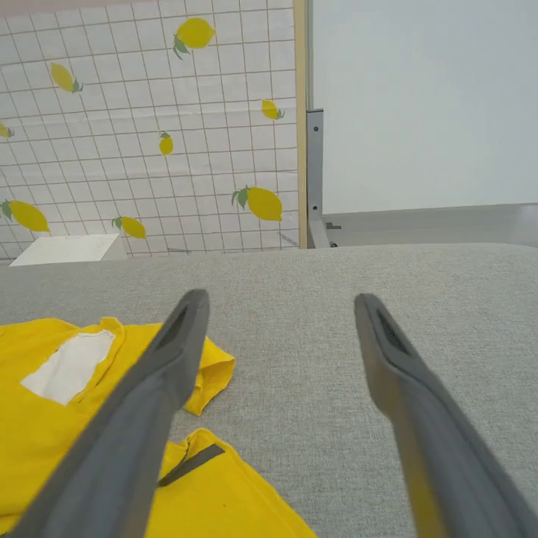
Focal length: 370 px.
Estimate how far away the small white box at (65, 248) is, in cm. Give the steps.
Physical size ≈ 23.7 cm
Endpoints: (23, 252), (121, 245)
Apparent size = sqrt((121 - 23)^2 + (252 - 245)^2) = 98 px
Depth = focal length * physical size / apparent size = 370 * 23.7 / 98 = 89.5 cm
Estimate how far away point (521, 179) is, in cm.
100.8
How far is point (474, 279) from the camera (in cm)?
35.1
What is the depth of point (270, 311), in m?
0.316
